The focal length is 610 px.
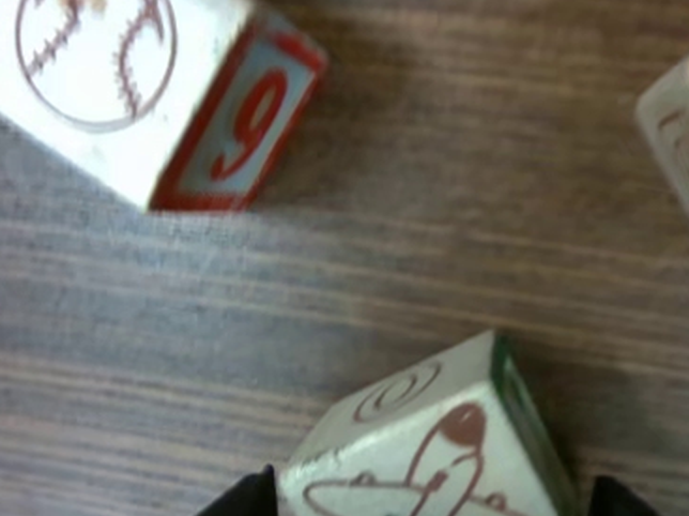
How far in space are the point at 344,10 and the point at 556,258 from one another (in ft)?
0.17

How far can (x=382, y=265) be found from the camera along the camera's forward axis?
3.90 inches

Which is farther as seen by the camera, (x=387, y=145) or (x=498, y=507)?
(x=387, y=145)

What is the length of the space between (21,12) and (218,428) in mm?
69

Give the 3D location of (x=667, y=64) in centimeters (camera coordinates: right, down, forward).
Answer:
(4.7, -2.9, 8.4)

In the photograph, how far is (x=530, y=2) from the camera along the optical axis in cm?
8.9

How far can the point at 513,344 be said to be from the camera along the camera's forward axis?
0.10 meters

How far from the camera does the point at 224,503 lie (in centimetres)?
8.2

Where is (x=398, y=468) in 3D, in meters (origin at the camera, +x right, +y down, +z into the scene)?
(0.007, 0.026, 0.075)

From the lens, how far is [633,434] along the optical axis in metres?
0.09

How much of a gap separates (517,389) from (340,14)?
2.50 inches

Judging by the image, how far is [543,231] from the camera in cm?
9.2

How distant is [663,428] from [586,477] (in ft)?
0.05

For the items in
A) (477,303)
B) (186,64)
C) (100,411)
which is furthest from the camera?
(100,411)

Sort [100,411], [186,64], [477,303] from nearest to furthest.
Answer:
1. [186,64]
2. [477,303]
3. [100,411]

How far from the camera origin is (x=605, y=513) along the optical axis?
7.8cm

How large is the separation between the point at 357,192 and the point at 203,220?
27 mm

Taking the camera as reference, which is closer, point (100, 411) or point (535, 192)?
point (535, 192)

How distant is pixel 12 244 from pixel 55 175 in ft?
0.05

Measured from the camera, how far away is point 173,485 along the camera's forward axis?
114mm

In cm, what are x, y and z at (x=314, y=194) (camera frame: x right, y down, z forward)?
(-0.4, -1.0, 10.1)

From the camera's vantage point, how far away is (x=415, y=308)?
9.8cm

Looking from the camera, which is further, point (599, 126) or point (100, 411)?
point (100, 411)
